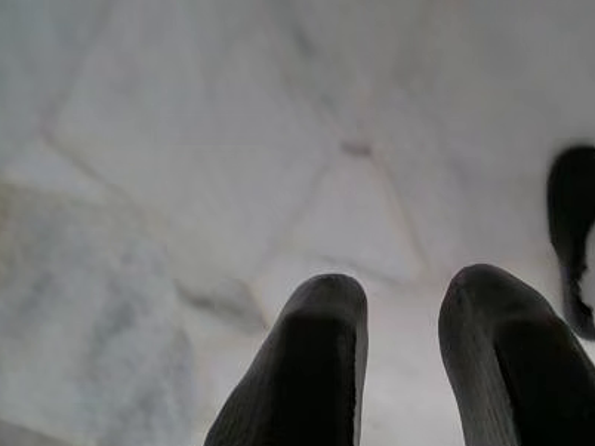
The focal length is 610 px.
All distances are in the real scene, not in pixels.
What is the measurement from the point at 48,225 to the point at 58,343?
0.490ft

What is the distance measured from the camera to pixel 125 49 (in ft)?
2.31

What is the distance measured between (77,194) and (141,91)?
0.15 metres

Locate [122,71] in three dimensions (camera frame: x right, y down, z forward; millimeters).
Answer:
(-195, -169, 711)

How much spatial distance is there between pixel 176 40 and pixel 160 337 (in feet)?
1.12

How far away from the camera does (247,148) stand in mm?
677

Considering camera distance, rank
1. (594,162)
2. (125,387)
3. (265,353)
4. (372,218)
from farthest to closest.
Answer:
(125,387), (372,218), (594,162), (265,353)

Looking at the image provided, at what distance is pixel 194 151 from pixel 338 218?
0.589ft

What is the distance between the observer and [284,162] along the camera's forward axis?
66.7 cm

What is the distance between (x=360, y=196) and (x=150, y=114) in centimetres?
25.7

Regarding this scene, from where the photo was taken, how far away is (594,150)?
575mm

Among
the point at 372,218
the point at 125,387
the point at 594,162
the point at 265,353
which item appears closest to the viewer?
the point at 265,353

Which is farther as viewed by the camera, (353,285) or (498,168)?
(498,168)

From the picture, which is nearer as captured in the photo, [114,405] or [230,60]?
[230,60]

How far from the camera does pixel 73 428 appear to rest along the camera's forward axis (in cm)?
80.7

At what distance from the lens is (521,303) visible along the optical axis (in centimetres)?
7.7

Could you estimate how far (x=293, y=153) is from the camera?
0.66 meters

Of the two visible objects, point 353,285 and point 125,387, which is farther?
point 125,387

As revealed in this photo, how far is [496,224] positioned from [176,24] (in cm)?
40.6

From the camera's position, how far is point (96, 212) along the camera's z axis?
74.5cm

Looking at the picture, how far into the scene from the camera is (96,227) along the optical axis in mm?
747

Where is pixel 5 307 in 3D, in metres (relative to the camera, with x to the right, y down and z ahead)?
(-0.371, 0.109, 0.807)

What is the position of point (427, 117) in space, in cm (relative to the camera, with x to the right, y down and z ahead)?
(13.4, -10.8, 61.8)
